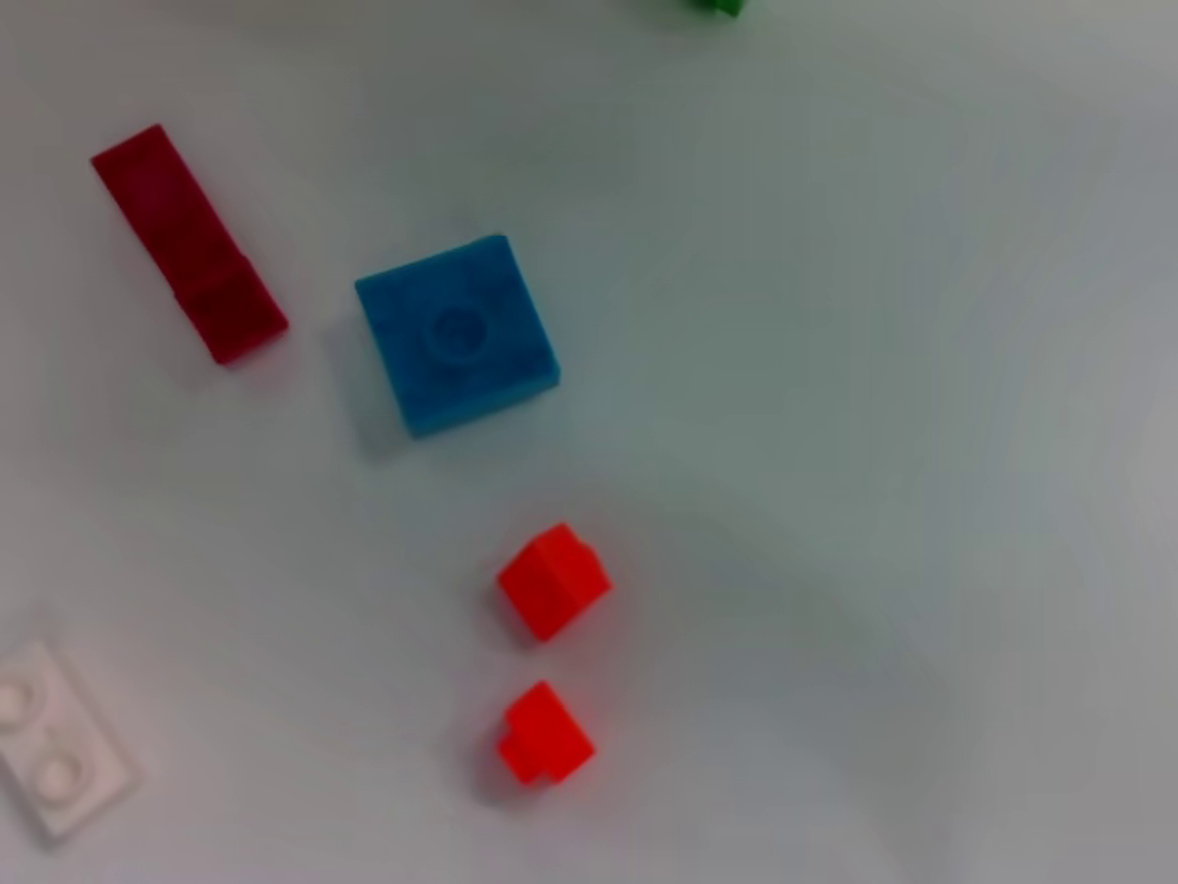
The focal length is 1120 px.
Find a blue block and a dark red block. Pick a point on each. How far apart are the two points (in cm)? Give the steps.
Blue block: pixel (457, 332), depth: about 22.2 cm
Dark red block: pixel (190, 242), depth: about 22.6 cm
Offset in the image plane: about 5.7 cm
Depth offset = 22.6 - 22.2 = 0.4 cm
Total distance = sqrt(offset in the image plane^2 + depth offset^2) = sqrt(5.7^2 + 0.4^2) = 5.7 cm
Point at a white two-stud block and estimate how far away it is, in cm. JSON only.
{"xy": [54, 765], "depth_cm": 19.7}
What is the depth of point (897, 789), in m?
0.213
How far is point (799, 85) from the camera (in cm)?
25.3
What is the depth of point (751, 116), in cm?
25.0
